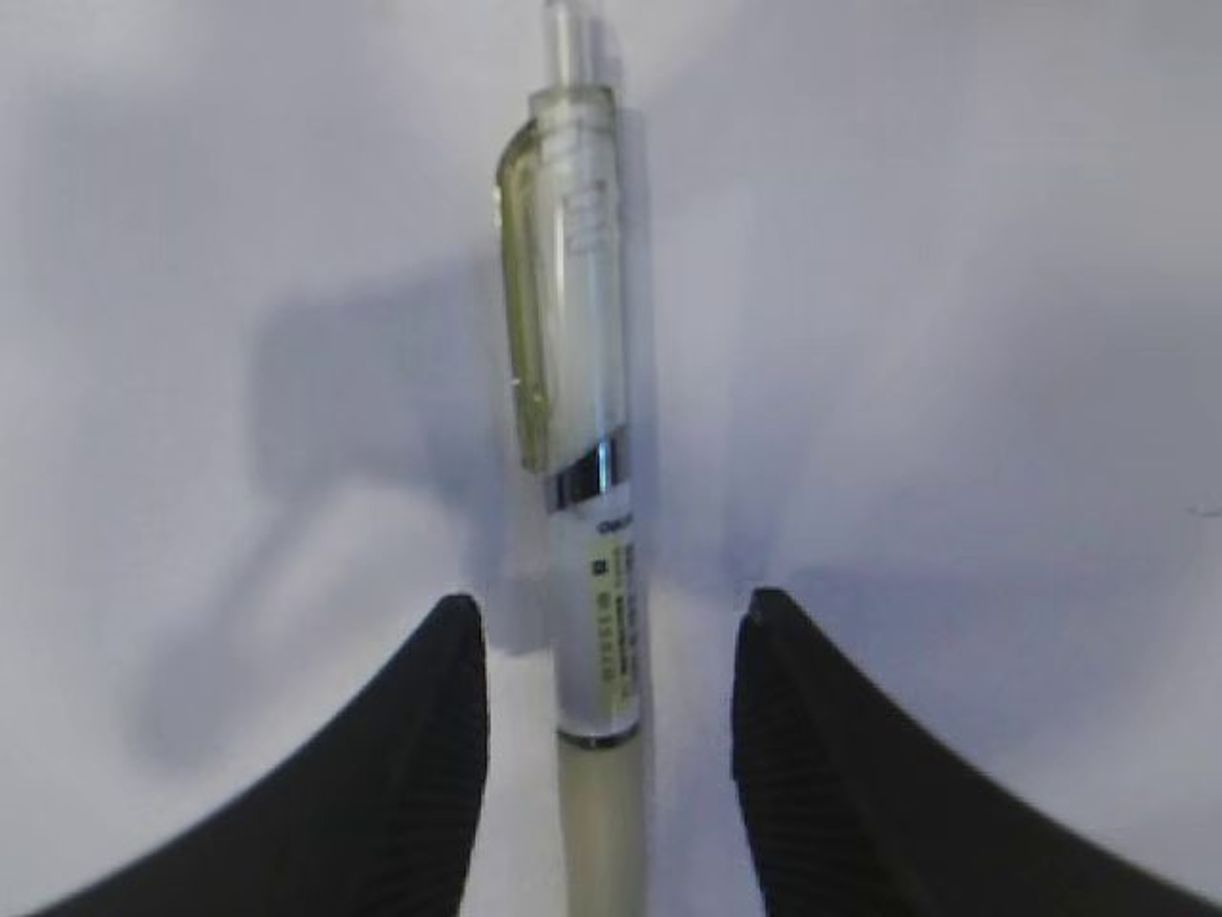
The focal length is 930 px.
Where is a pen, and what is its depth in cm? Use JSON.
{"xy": [558, 172], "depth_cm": 12.1}
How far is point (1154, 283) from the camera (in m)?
0.124
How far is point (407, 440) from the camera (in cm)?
13.0
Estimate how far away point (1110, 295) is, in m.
0.124
